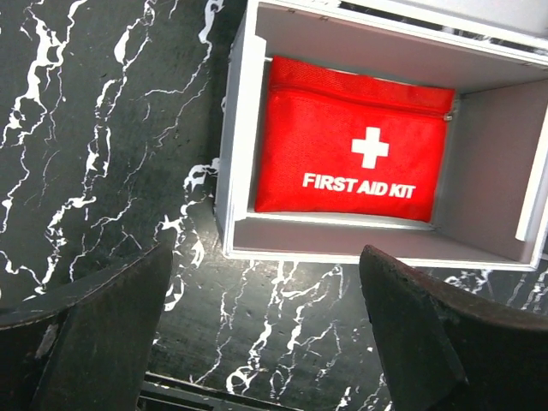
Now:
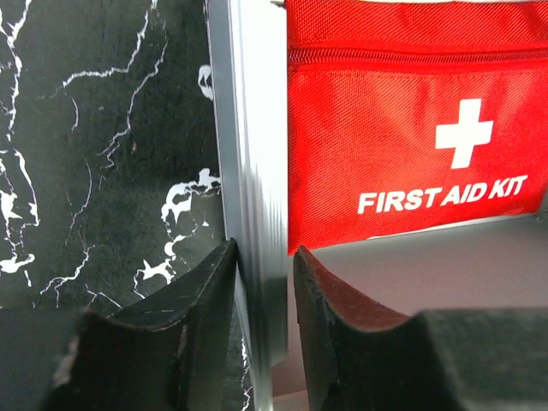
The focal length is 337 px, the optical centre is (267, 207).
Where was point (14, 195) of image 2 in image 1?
[97, 154]
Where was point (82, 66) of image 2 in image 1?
[158, 86]
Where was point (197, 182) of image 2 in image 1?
[210, 166]
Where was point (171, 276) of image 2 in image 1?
[181, 230]
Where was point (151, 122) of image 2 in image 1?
[190, 123]
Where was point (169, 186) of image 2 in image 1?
[193, 165]
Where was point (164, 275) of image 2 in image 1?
[177, 229]
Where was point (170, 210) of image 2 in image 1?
[190, 181]
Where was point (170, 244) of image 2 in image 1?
[185, 206]
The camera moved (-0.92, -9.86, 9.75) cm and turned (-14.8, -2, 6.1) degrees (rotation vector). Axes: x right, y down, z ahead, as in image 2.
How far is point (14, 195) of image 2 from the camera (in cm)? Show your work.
Match in image 1: (97, 154)
Lens distortion: small
With the camera's turn undone = (97, 154) rotated by (14.8, 2, -6.1) degrees = (91, 80)
Parallax in y = 80 - 195 = -115 px
Pixels from centre = 80 - 207 = -127 px
Depth = (focal length * move down - pixels from centre * move ahead) / parallax = (337 * (-9.86) - (-127) * 9.75) / (-115) = (-3322.82 - (-1238.25)) / (-115) = -2084.57 / (-115) = 18.1 cm
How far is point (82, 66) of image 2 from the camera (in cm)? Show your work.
Match in image 1: (158, 86)
Lens distortion: small
With the camera's turn undone = (158, 86) rotated by (14.8, 2, -6.1) degrees = (138, -8)
Parallax in y = -8 - 66 = -74 px
Pixels from centre = -8 - 207 = -215 px
Depth = (focal length * move down - pixels from centre * move ahead) / parallax = (337 * (-9.86) - (-215) * 9.75) / (-74) = (-3322.82 - (-2096.25)) / (-74) = -1226.57 / (-74) = 16.6 cm
